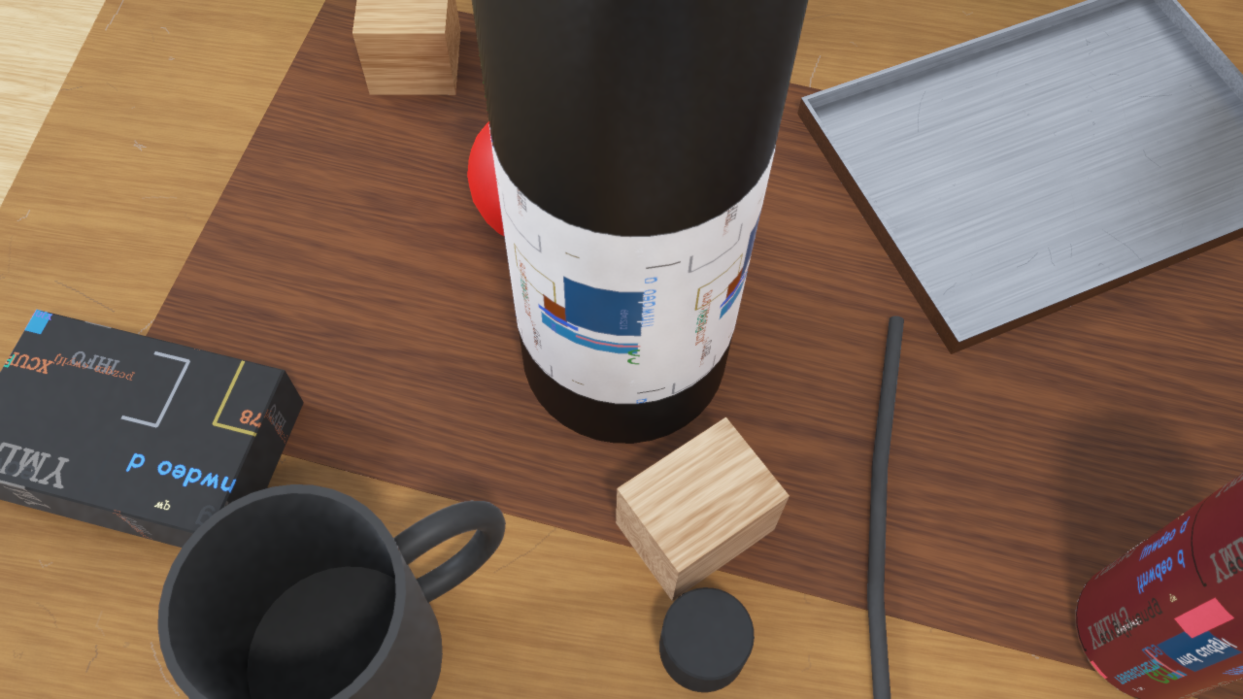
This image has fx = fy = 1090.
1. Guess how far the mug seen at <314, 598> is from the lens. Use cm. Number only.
41.6
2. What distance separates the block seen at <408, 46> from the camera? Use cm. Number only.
50.4
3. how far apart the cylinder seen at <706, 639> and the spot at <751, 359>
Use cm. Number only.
13.0
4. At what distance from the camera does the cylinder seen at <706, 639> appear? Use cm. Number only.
39.0
